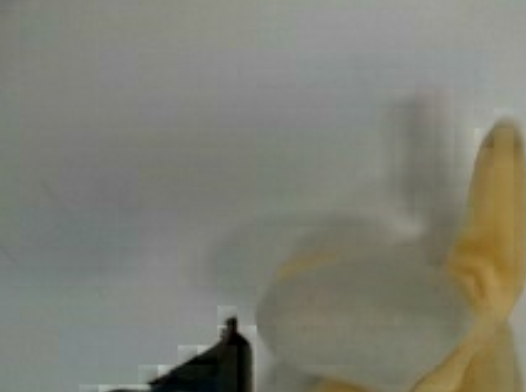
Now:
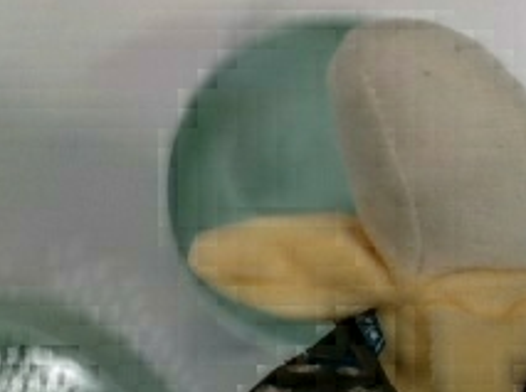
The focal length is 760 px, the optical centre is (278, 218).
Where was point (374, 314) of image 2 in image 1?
moved
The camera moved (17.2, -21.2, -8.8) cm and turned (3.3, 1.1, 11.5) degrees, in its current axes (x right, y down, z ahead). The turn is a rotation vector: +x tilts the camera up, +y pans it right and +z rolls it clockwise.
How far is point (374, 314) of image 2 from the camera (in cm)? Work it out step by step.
Same point in image 1: it moved, so can't triangulate
Depth by eye: about 17.2 cm
